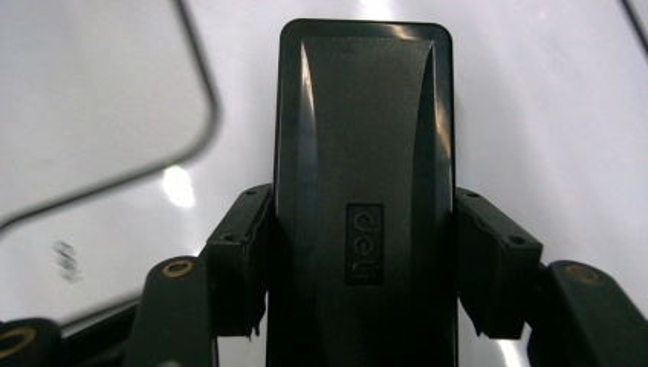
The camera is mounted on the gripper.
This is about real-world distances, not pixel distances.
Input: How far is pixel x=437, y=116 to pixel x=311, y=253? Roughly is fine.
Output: 2 inches
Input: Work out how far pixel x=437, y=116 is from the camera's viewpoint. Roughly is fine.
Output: 3 inches
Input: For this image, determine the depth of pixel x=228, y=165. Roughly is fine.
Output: 5 inches
